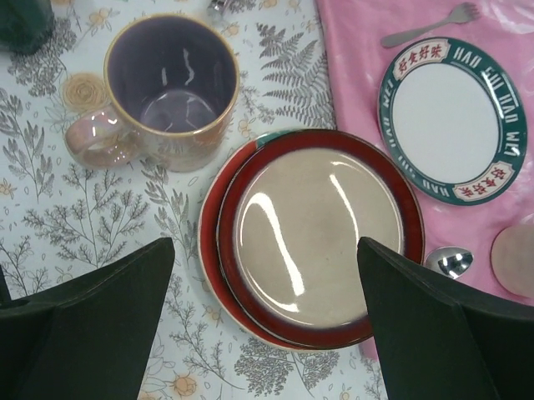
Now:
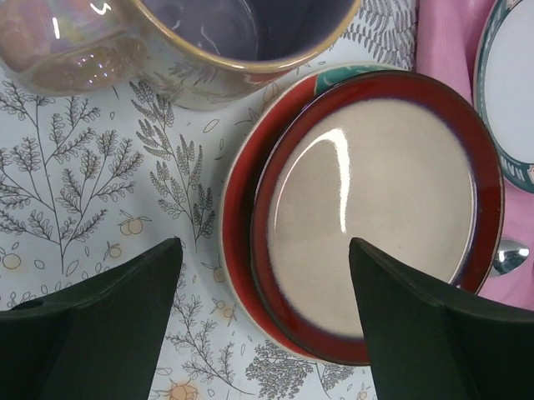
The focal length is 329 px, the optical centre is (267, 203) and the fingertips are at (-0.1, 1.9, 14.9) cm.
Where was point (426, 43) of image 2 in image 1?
[339, 110]
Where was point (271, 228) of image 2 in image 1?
[236, 245]
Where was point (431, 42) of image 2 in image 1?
[342, 108]
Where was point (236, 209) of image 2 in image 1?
[209, 232]
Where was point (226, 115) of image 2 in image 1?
[202, 173]
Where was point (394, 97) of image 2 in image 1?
[315, 147]
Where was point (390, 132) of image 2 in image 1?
[317, 171]
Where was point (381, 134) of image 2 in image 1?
[310, 173]
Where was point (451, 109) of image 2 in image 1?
[359, 149]
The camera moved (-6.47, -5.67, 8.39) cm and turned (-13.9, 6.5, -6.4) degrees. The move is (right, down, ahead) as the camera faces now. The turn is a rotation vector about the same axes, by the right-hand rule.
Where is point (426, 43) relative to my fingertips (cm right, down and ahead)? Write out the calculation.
Same point in image 1: (339, 110)
Lens distortion: small
Corrected for the turn = (339, 110) rotated by (13.9, -6.5, 6.4) degrees = (321, 26)
Disparity in x = 321 - 426 = -105 px
Pixels from centre = 321 - 267 = 54 px
Depth = (focal length · move right - pixels from centre · move ahead) / disparity = (329 · (-6.47) - 54 · 8.39) / (-105) = (-2128.63 - 453.06) / (-105) = -2581.69 / (-105) = 24.6 cm
Right of the camera ≈ 12.1 cm
Down from the camera ≈ -12.1 cm
Offset = (right, down, depth) - fingertips = (12.1, -12.1, 24.6) - (-0.1, 1.9, 14.9) = (12.2, -14.0, 9.7) cm
Between the fingers? no
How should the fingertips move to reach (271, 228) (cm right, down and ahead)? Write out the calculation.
Same point in image 1: (236, 245)
Lens distortion: small
Corrected for the turn = (236, 245) rotated by (13.9, -6.5, 6.4) degrees = (198, 159)
Disparity in x = 198 - 271 = -73 px
Pixels from centre = 198 - 267 = -69 px
Depth = (focal length · move right - pixels from centre · move ahead) / disparity = (329 · (-6.47) - (-69) · 8.39) / (-73) = (-2128.63 - (-578.91)) / (-73) = -1549.72 / (-73) = 21.2 cm
Right of the camera = (x - centre x) · depth / focal length = (271 - 267) · 21.2 / 329 = 0.3 cm
Down from the camera = (y - centre y) · depth / focal length = (228 - 203) · 21.2 / 329 = 1.6 cm
Offset = (right, down, depth) - fingertips = (0.3, 1.6, 21.2) - (-0.1, 1.9, 14.9) = (0.4, -0.3, 6.3) cm
Between the fingers? no
